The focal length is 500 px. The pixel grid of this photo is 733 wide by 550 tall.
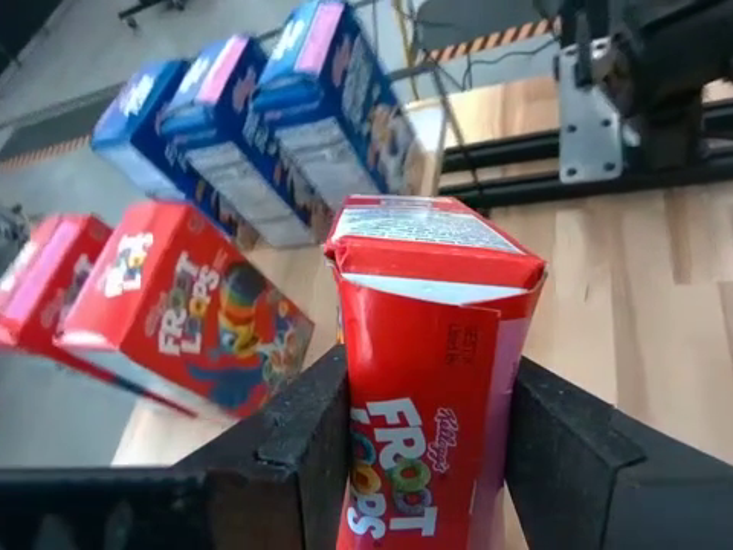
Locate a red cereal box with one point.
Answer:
(432,367)

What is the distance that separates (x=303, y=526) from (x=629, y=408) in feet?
1.139

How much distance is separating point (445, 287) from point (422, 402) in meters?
0.020

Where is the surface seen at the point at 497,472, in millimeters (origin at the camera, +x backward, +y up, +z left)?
(-89, -36, -24)

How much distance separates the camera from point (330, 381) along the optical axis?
84 mm

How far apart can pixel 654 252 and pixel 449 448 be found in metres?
0.381

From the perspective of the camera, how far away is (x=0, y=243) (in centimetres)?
277.9

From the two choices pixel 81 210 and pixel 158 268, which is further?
pixel 81 210

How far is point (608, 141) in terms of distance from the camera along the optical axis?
439 millimetres

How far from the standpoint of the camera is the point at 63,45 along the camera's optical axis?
439.0cm

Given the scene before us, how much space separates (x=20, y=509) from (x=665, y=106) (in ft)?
1.420

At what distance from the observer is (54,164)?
124.23 inches

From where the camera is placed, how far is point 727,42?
0.309m

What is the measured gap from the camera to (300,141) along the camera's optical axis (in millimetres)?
262

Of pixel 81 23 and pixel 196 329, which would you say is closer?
pixel 196 329

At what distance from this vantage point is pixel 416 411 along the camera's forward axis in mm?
83

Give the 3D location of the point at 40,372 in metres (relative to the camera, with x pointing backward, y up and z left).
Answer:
(-2.108, -0.413, 1.386)

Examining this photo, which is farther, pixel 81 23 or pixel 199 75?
pixel 81 23
